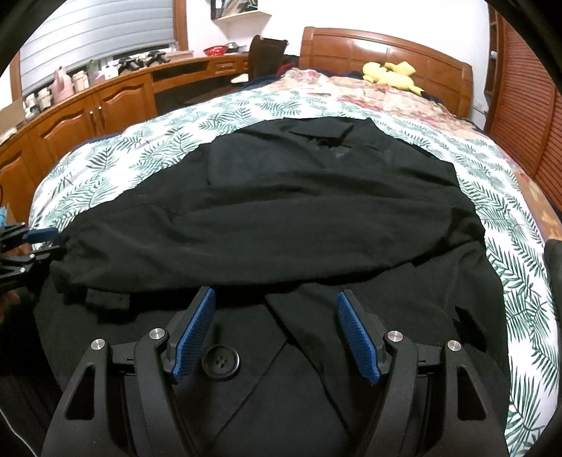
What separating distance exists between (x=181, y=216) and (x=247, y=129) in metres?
0.26

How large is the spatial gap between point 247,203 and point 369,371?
0.530 feet

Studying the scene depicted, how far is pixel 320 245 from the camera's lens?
0.525ft

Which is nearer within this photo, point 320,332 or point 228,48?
point 320,332

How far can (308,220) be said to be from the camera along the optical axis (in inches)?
6.96

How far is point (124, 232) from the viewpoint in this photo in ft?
0.48

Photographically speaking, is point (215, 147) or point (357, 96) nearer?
point (215, 147)

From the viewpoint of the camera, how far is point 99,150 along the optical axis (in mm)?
439

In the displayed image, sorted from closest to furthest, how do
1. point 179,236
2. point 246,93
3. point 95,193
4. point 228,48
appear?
point 179,236, point 95,193, point 246,93, point 228,48

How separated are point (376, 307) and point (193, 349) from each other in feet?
0.38

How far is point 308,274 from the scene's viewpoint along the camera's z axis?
0.468 feet

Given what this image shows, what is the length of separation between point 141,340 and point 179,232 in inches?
4.29

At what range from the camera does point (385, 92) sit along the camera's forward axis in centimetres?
110.1

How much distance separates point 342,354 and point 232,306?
7.8 centimetres

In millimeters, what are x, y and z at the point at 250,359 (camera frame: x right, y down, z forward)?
(-18, 77, 112)

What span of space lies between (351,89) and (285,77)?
456mm

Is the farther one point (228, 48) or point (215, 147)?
point (228, 48)

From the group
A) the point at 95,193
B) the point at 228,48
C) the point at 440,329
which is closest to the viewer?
the point at 440,329

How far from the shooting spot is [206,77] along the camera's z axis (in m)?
1.27

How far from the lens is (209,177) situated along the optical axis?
0.857ft

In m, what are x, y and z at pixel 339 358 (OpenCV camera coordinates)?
(0.032, 0.070, 0.101)

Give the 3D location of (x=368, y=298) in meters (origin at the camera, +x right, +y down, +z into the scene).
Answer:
(0.062, 0.048, 0.140)

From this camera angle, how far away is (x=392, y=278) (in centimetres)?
15.1
